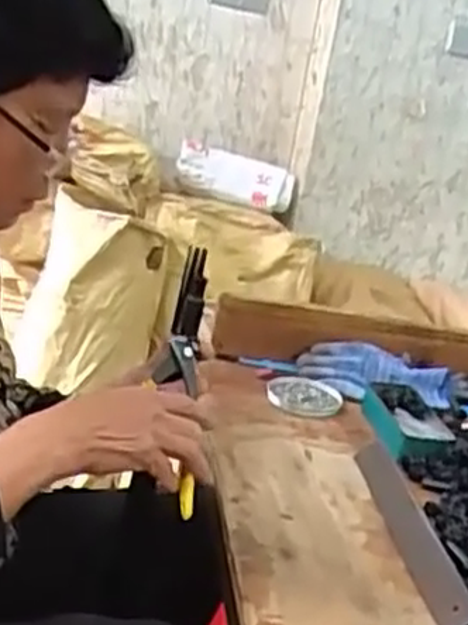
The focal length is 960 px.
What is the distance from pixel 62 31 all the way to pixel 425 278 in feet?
6.558

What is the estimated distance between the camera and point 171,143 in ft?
9.351

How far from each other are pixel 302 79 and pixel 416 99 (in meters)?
0.342

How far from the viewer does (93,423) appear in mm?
764

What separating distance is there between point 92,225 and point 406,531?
4.592ft

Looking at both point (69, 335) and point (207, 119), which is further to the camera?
point (207, 119)

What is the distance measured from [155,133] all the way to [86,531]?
1.919 meters

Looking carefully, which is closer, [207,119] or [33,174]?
[33,174]

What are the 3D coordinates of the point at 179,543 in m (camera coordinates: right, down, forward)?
(-0.060, 0.253, 1.037)

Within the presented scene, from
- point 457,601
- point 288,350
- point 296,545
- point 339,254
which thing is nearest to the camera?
point 457,601

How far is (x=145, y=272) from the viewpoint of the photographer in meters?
2.058

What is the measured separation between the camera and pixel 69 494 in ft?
3.401

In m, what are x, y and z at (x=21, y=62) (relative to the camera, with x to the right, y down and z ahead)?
(-0.168, -0.197, 0.797)

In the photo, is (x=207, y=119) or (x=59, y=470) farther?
(x=207, y=119)

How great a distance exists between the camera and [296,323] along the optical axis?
1199mm

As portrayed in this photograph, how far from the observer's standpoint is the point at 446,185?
268.0 cm

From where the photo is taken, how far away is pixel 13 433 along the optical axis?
0.748 meters

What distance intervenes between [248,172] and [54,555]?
1.761m

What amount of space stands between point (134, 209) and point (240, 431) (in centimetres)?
126.6

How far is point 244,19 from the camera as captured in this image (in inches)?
109.02

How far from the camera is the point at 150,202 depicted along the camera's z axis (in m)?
2.233

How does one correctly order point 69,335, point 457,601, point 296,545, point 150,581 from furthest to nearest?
point 69,335
point 150,581
point 296,545
point 457,601

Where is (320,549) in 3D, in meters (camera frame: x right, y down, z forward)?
(0.076, 0.209, 0.828)
